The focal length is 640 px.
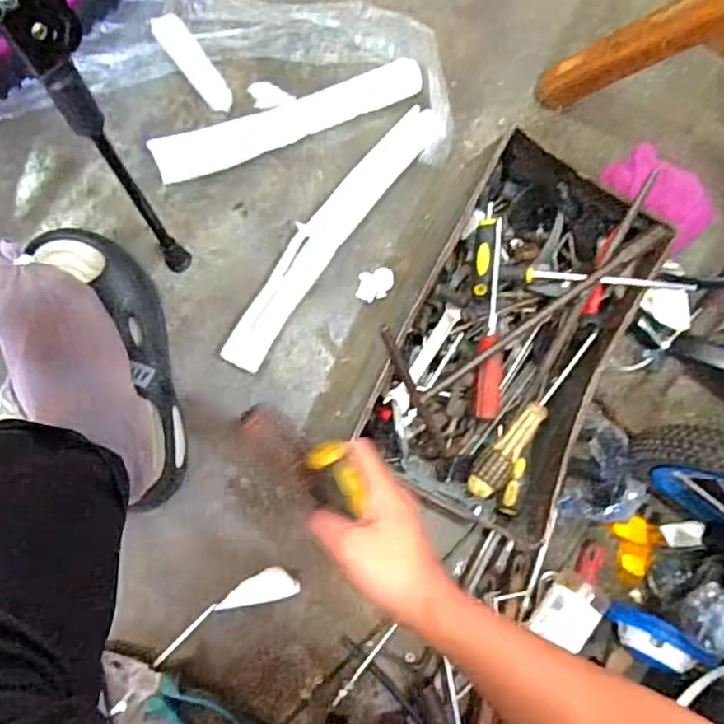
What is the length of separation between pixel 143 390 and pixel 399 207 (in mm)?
328

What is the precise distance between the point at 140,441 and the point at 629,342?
55.4cm

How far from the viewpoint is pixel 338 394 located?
684 millimetres

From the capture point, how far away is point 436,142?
0.668 metres

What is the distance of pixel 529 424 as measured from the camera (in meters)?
0.641

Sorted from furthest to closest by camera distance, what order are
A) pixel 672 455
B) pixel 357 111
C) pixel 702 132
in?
pixel 702 132
pixel 357 111
pixel 672 455

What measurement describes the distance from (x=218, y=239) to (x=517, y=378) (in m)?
0.348

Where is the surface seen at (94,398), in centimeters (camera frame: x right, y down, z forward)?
(-22.7, 3.1, 53.6)

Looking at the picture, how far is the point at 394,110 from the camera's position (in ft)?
2.305

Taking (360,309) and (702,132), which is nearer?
(360,309)

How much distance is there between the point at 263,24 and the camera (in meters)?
0.670

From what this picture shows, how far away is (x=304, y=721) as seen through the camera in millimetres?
665

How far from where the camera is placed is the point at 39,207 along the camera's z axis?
633 millimetres

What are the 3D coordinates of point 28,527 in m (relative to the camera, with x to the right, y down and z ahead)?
(-0.169, 0.084, 0.318)

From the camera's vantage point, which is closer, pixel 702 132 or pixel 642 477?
pixel 642 477

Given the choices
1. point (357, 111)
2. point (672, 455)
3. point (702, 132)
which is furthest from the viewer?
point (702, 132)

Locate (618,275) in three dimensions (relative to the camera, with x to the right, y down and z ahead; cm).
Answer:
(26.0, -8.7, 65.7)

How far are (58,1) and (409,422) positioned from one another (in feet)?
1.504

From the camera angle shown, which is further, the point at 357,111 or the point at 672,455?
the point at 357,111

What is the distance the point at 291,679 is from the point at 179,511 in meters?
0.212

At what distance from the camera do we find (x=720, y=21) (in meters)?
0.561

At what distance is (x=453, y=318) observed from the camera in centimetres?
67.9

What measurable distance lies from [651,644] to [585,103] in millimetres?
600
